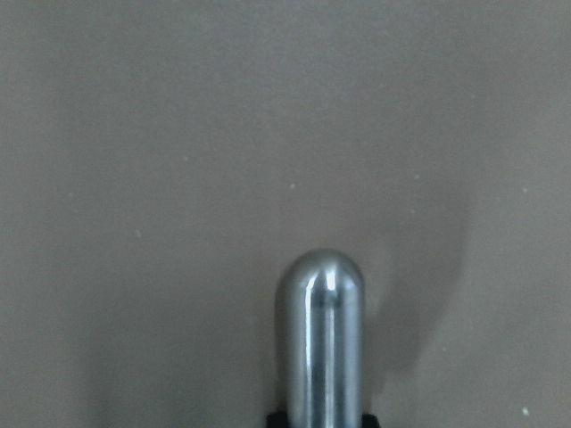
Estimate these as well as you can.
Question: farther from camera: the point at x=202, y=395 or the point at x=189, y=94?
Answer: point at x=202, y=395

Question: Is distance camera to the point at x=336, y=275 smaller than 7 cm? (Y/N)
Answer: N

Question: From the viewpoint of this shot, is the point at x=443, y=335 under 30 cm away? (Y/N)
Answer: Y

Question: What is the distance between the camera and the point at x=66, y=94 (cm)? Digits only.
Answer: 12.2

Question: From where this photo was taken, how far away is the point at x=391, y=27 (cm)? Digits only.
Answer: 12.1

Question: What's the camera depth reading for the point at x=15, y=340 (cm)? Digits only.
Answer: 14.0

